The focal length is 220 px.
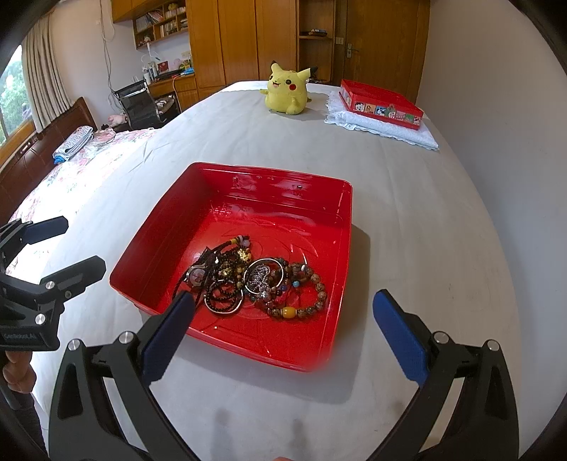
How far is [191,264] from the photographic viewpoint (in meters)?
0.279

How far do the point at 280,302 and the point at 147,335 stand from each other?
191 millimetres

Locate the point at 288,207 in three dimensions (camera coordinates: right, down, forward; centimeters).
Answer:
(0.5, -3.8, 33.2)

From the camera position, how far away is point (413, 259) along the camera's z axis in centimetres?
27.6

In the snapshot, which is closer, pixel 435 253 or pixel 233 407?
pixel 233 407

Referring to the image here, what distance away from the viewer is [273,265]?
272mm

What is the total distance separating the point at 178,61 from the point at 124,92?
111.9 cm

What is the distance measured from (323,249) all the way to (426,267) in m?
0.160

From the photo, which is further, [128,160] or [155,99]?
[155,99]

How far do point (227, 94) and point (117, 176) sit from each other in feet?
1.988

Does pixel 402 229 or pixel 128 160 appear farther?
pixel 128 160

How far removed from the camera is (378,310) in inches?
3.79

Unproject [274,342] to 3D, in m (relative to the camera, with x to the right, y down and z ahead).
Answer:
(-0.011, 0.119, 0.217)

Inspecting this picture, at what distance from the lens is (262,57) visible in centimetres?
152.6

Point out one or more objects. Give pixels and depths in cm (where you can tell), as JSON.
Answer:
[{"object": "shallow red tin", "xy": [381, 103], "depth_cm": 50.8}, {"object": "white folded cloth", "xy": [386, 128], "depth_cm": 51.1}, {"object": "jewelry", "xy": [255, 280]}]

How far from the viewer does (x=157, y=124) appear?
1803mm

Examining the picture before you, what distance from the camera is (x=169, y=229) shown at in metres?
0.288

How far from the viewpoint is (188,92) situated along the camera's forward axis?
1.902m
